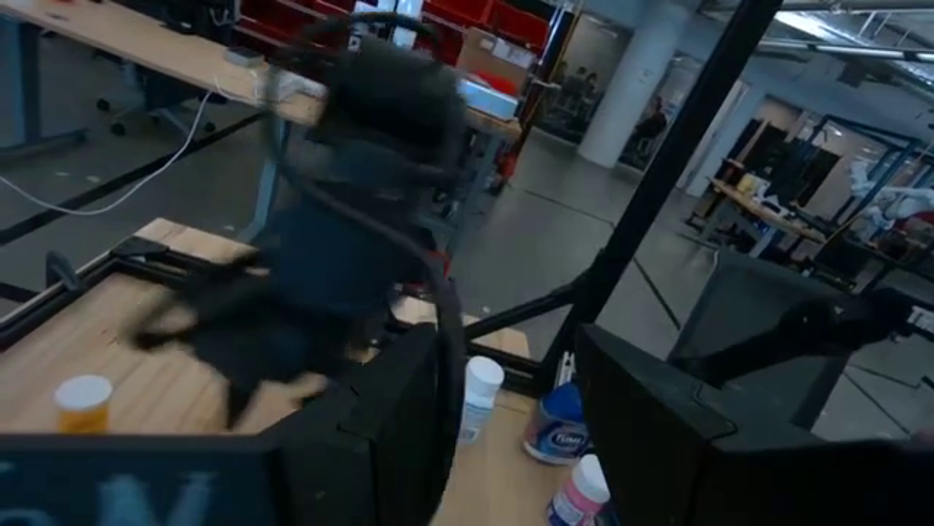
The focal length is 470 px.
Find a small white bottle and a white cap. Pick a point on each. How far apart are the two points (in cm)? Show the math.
Small white bottle: pixel (485, 371), depth ≈ 49.2 cm
White cap: pixel (82, 392), depth ≈ 48.2 cm
Offset across the image ≈ 41.6 cm
Depth offset = 49.2 − 48.2 = 1.0 cm
Total distance = √(offset across the image² + depth offset²) = √(41.6² + 1.0²) = 41.6 cm
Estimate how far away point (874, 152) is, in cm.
469.2
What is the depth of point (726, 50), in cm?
63.5
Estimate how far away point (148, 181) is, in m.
2.795
